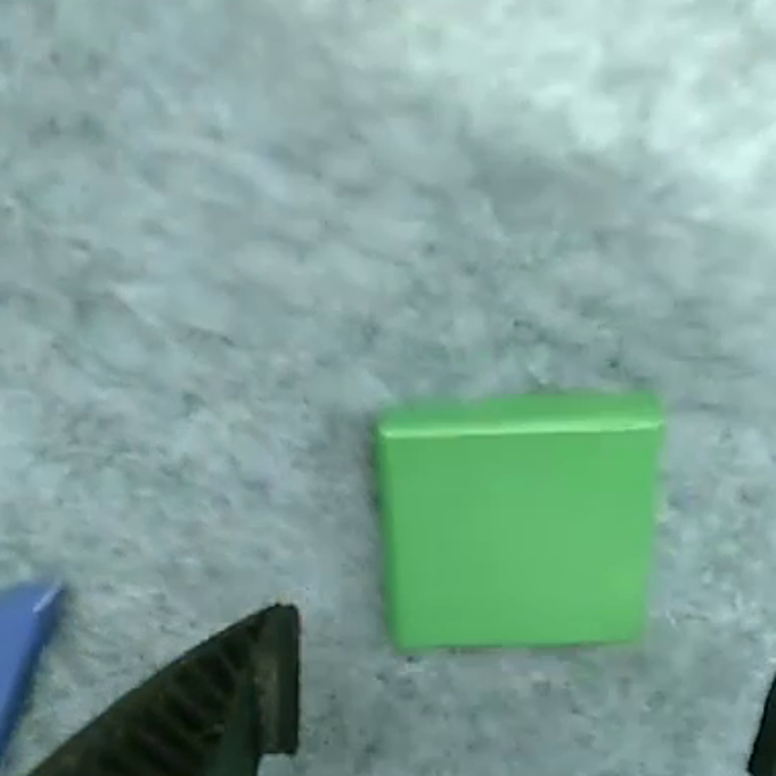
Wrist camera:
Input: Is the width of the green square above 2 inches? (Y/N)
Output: N.
